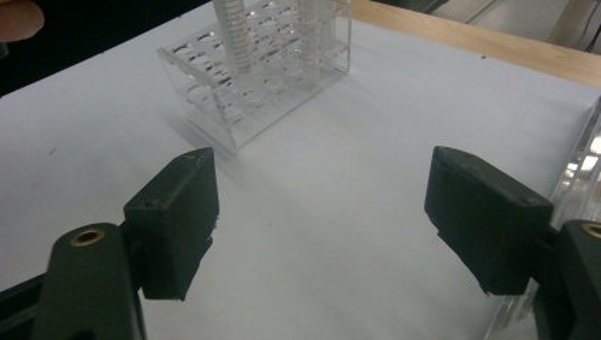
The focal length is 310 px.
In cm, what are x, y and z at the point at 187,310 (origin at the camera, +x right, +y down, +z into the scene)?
(-6.8, 8.5, 18.5)

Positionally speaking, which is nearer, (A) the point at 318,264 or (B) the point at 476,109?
(A) the point at 318,264

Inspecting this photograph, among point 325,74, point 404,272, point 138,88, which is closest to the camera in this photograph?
point 404,272

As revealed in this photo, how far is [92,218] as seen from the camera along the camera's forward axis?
0.24 metres

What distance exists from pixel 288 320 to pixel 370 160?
133 mm

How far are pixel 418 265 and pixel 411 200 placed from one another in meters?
0.05

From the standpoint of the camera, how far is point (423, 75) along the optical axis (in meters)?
0.31

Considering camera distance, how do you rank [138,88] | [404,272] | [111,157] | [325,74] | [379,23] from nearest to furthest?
1. [404,272]
2. [111,157]
3. [325,74]
4. [138,88]
5. [379,23]

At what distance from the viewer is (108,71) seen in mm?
379

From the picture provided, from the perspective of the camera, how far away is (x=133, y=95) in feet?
1.11

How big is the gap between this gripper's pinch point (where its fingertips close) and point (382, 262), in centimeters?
10.4

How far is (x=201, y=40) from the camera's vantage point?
0.26 m

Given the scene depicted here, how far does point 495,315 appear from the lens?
16.8cm

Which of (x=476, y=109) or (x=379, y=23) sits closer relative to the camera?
(x=476, y=109)

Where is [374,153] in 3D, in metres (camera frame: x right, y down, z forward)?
(0.061, -0.013, 0.251)

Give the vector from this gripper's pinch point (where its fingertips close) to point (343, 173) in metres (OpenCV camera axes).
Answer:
(0.025, -0.004, 0.129)

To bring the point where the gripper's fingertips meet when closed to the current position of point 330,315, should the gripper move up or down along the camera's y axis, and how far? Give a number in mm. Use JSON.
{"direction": "down", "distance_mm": 77}

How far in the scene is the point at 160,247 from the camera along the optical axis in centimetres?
7.0

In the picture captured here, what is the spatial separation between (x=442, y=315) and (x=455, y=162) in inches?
4.80

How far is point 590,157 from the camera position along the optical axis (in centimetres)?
20.1

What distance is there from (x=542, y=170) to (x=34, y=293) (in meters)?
0.28

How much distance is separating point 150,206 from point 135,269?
0.01m

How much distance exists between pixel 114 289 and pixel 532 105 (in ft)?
1.08

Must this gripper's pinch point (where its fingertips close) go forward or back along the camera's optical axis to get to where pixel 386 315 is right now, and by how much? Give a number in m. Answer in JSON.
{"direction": "forward", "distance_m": 0.061}

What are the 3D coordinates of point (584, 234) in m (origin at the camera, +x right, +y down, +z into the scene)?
(0.059, 0.013, 0.064)

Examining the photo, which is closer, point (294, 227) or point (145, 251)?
point (145, 251)

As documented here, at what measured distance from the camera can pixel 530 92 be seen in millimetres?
280
